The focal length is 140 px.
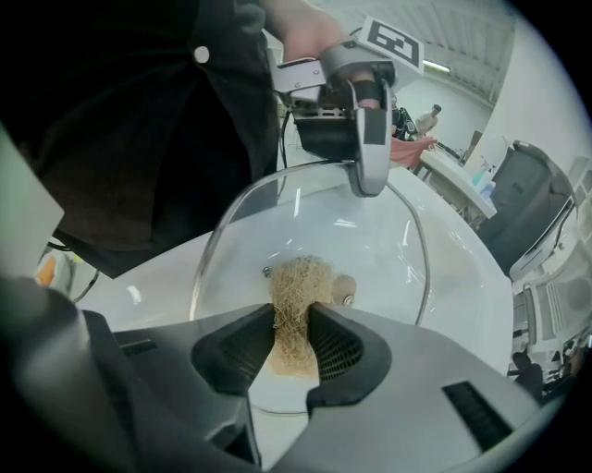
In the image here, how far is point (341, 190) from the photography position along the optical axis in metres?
0.184

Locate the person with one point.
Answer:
[139, 139]

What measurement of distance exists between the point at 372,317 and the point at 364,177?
0.381 ft

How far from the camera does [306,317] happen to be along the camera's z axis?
3.72 inches

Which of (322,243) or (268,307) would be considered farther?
(322,243)

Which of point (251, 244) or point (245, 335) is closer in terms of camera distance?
point (245, 335)

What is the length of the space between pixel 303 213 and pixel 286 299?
96mm

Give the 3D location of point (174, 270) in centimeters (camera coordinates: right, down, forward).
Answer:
(-11.5, 3.6, 10.6)

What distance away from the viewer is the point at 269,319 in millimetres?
92

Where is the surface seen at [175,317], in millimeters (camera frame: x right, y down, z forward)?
(-115, 81, 97)

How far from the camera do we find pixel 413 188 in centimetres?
23.6

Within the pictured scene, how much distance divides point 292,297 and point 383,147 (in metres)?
0.146

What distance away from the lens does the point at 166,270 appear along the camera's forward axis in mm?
103

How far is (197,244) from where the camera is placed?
0.385 feet

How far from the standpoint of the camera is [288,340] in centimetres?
9.4

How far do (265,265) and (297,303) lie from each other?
0.054 metres

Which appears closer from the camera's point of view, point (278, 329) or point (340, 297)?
point (278, 329)

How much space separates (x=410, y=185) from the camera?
242 millimetres
